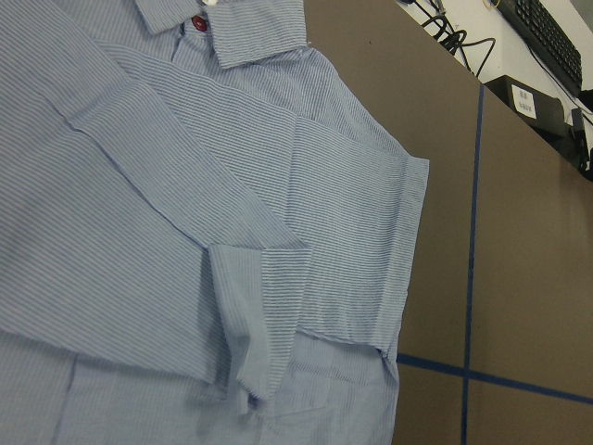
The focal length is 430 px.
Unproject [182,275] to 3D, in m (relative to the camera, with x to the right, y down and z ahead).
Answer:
(-0.079, 0.035, 0.296)

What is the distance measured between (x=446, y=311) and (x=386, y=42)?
1.021 ft

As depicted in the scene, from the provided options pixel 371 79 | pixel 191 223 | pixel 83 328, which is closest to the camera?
pixel 83 328

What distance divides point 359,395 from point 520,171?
0.448 metres

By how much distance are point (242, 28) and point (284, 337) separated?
9.97 inches

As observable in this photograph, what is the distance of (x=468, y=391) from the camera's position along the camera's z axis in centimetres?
48.6

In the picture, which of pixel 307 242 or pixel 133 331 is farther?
pixel 307 242

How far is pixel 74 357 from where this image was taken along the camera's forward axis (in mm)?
253

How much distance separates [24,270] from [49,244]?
0.019 meters

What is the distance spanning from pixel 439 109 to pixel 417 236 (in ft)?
0.574

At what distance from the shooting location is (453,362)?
47.8 cm

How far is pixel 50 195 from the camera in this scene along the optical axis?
0.829ft

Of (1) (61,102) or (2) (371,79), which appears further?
(2) (371,79)

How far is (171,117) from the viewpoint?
1.013 ft

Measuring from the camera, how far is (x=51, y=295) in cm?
24.4

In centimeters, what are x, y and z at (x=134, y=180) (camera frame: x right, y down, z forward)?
(-10.8, -3.0, 28.6)

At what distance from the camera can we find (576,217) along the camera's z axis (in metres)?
0.753

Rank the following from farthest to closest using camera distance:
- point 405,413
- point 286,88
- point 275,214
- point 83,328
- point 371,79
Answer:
point 371,79
point 405,413
point 286,88
point 275,214
point 83,328

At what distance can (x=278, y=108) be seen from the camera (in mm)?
371

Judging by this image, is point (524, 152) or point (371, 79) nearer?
point (371, 79)

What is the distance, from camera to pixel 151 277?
28.2 cm

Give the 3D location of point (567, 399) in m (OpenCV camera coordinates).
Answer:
(0.398, 0.256, 0.631)

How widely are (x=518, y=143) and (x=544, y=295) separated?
23.1 centimetres
